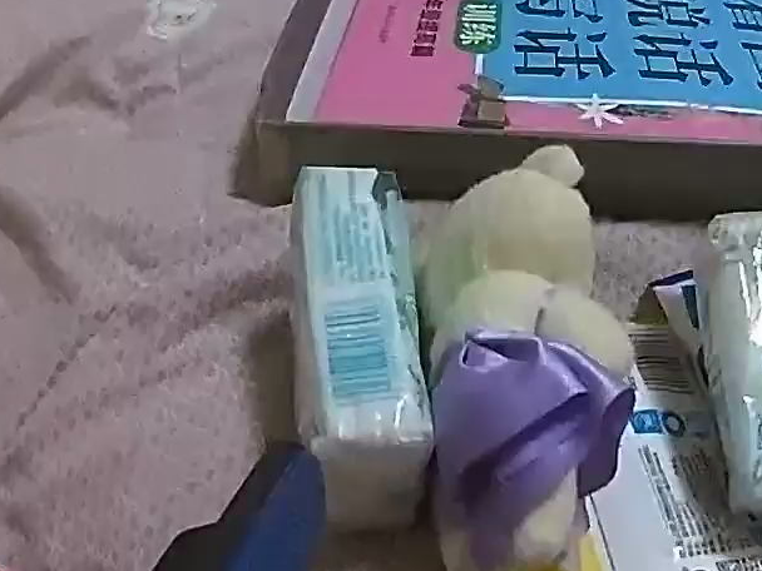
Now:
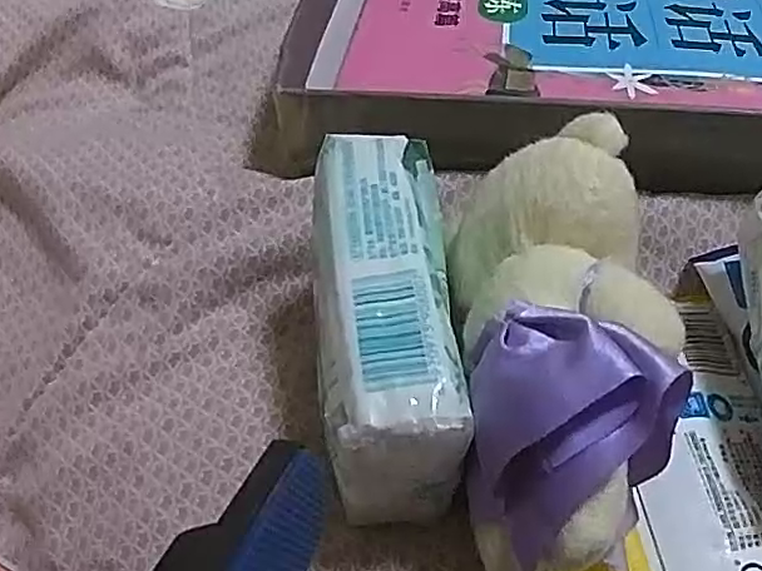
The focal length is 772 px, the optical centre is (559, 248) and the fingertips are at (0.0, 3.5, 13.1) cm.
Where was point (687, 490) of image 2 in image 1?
[638, 500]
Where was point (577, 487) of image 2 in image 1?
[527, 496]
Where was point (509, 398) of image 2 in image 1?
[466, 413]
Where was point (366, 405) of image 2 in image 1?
[335, 419]
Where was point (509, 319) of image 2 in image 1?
[468, 341]
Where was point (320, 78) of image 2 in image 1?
[300, 108]
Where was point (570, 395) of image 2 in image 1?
[521, 410]
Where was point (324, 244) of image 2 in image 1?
[300, 269]
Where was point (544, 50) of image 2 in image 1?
[515, 81]
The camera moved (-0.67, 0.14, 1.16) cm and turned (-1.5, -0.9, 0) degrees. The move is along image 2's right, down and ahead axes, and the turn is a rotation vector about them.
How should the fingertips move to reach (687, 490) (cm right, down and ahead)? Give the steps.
In image 1: (638, 500)
Lens distortion: small
Without the rotation = (638, 500) rotated by (1.5, 0.9, 0) degrees = (650, 478)
Disparity in x = 650 - 687 = -37 px
Pixels from centre = 650 - 559 = 91 px
Depth = (focal length * move right - pixels from centre * move ahead) / disparity = (772 * (-0.67) - 91 * 1.16) / (-37) = (-517.24 - 105.56) / (-37) = -622.8 / (-37) = 16.8 cm
Right of the camera: about 2.9 cm
Down from the camera: about 5.5 cm
From the fingertips = (right, down, depth) - fingertips = (2.9, 5.5, 16.8) - (0.0, 3.5, 13.1) = (2.9, 2.0, 3.7) cm
Is that point where the fingertips would close? no
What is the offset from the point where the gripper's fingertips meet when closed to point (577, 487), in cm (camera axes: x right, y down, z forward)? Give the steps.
In image 1: (527, 496)
Lens distortion: small
Without the rotation = (527, 496) rotated by (1.5, 0.9, 0) degrees = (539, 474)
Disparity in x = 539 - 577 = -38 px
Pixels from centre = 539 - 559 = -20 px
Depth = (focal length * move right - pixels from centre * move ahead) / disparity = (772 * (-0.67) - (-20) * 1.16) / (-38) = (-517.24 - (-23.2)) / (-38) = -494.04 / (-38) = 13.0 cm
Right of the camera: about 0.3 cm
Down from the camera: about 4.2 cm
From the fingertips = (right, down, depth) - fingertips = (0.3, 4.2, 13.0) - (0.0, 3.5, 13.1) = (0.3, 0.7, -0.1) cm
Is that point where the fingertips would close? yes
